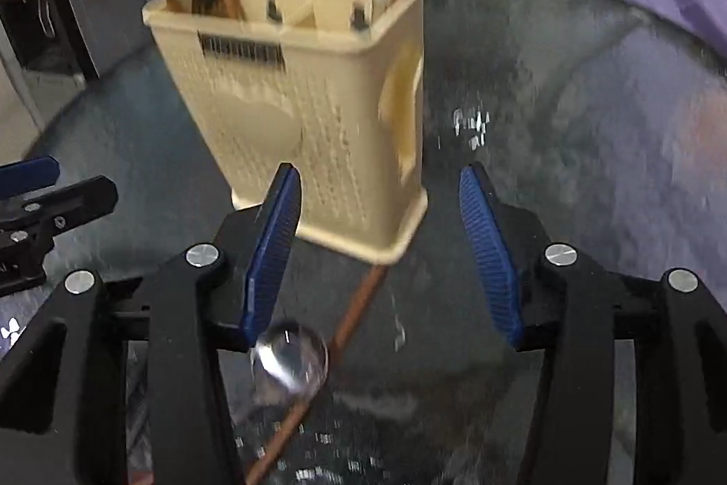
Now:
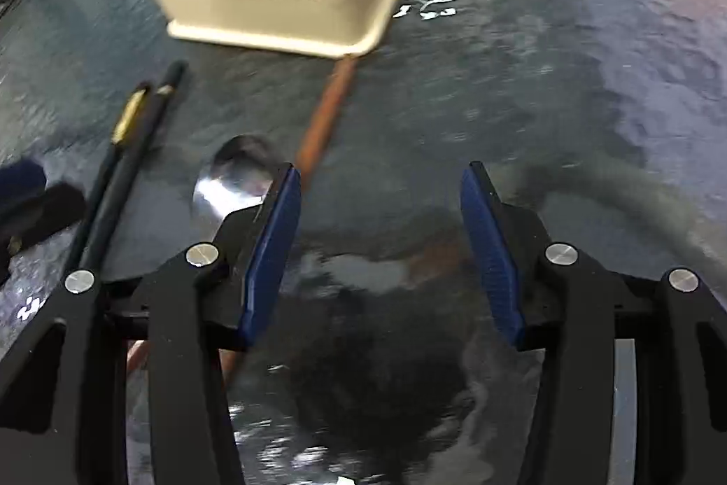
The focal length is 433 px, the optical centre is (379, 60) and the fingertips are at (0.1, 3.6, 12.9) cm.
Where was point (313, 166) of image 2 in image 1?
[345, 343]
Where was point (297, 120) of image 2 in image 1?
[335, 308]
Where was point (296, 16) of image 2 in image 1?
[342, 224]
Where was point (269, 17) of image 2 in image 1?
[320, 219]
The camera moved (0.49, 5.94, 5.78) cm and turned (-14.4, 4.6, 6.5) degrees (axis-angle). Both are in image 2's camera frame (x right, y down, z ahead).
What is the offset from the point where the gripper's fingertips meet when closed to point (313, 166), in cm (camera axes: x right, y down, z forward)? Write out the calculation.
Match in image 1: (345, 343)
Lens distortion: too large to triangulate
Estimated depth ~ 17.2 cm
Right of the camera = (x - centre x) * depth / focal length = (313 - 379) * 17.2 / 433 = -2.6 cm
Down from the camera = (y - centre y) * depth / focal length = (166 - 60) * 17.2 / 433 = 4.2 cm
From the fingertips = (right, down, depth) - fingertips = (-2.6, 4.2, 17.2) - (0.1, 3.6, 12.9) = (-2.7, 0.6, 4.3) cm
Between the fingers? no
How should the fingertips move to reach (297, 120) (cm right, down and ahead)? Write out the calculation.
Match in image 1: (335, 308)
Lens distortion: too large to triangulate
Estimated depth ~ 19.0 cm
Right of the camera = (x - centre x) * depth / focal length = (297 - 379) * 19.0 / 433 = -3.6 cm
Down from the camera = (y - centre y) * depth / focal length = (120 - 60) * 19.0 / 433 = 2.6 cm
From the fingertips = (right, down, depth) - fingertips = (-3.6, 2.6, 19.0) - (0.1, 3.6, 12.9) = (-3.7, -1.0, 6.1) cm
Between the fingers? no
